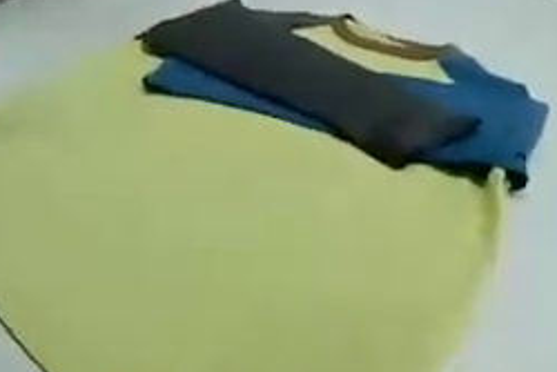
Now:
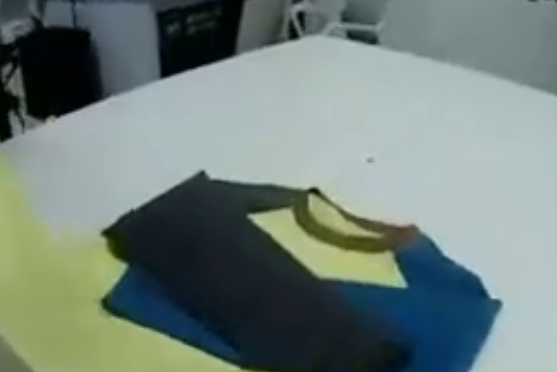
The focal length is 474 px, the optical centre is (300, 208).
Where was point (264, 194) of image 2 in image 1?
[300, 18]
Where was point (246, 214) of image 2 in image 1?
[285, 28]
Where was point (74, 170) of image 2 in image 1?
[103, 4]
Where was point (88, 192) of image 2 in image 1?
[118, 16]
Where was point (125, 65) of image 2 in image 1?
out of view
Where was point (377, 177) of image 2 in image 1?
[413, 20]
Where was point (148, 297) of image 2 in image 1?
[190, 77]
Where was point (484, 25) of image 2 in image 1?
out of view
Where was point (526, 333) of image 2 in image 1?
out of view
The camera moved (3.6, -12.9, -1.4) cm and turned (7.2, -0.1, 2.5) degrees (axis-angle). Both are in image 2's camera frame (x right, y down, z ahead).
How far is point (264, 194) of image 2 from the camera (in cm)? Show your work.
Match in image 1: (300, 18)
Lens distortion: too large to triangulate
Depth ≈ 51.4 cm
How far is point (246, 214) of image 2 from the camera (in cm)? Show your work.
Match in image 1: (285, 28)
Lens distortion: too large to triangulate
Depth ≈ 47.9 cm
